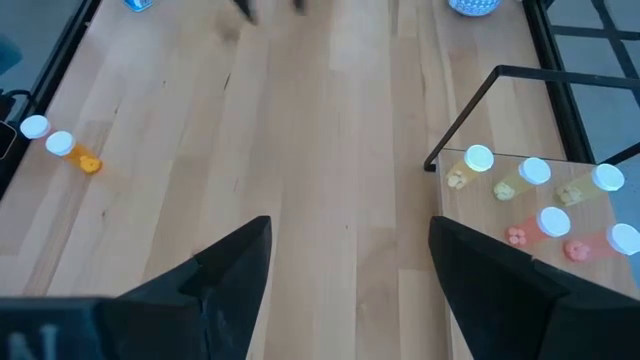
Query: Pushing the white cap at 478,156 over toward the pink bottle at 598,245: right or left, camera view?
Result: right
Query: After a horizontal flip of the picture, would the pink bottle at 598,245 sit further to the left or right than the white cap at 478,156?
Result: left
